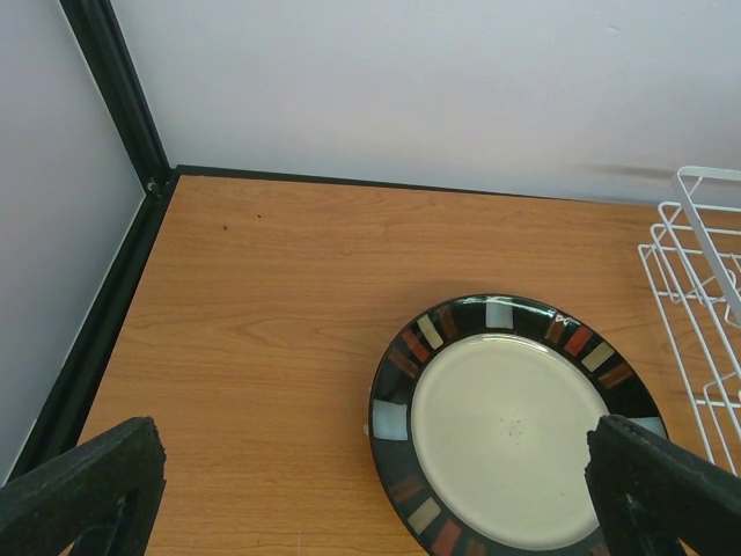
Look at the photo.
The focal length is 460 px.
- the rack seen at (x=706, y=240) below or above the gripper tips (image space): above
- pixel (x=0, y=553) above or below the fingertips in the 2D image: below
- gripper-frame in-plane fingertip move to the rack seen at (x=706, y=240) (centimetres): 28.8 to the right and 5.9 down
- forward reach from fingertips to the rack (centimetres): 29.6
